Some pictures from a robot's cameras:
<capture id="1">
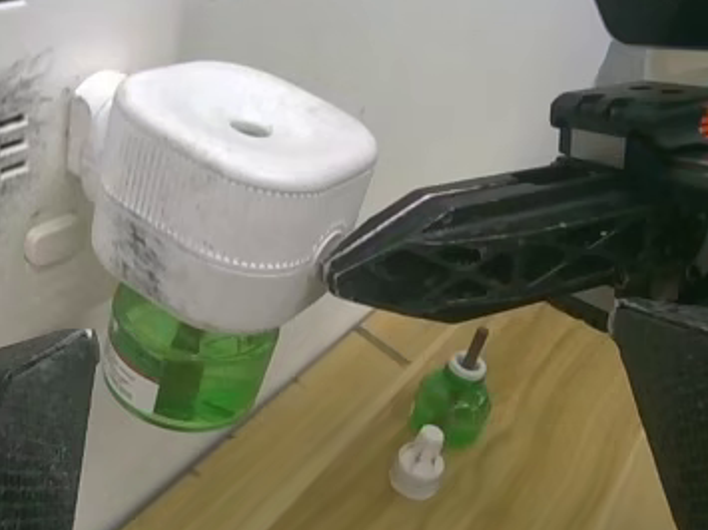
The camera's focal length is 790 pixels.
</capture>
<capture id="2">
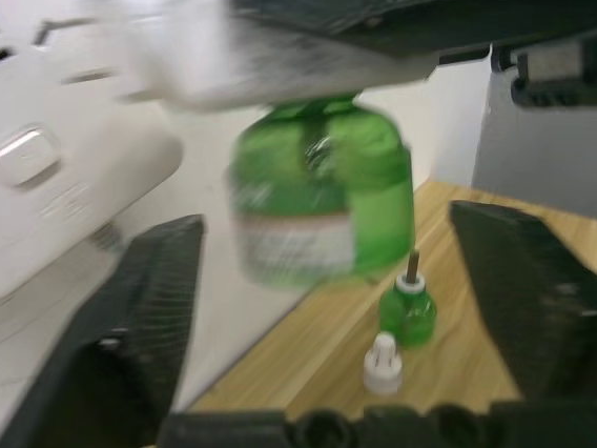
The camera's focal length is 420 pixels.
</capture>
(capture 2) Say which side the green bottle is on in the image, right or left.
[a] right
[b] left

[a] right

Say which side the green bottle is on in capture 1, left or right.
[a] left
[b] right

[a] left

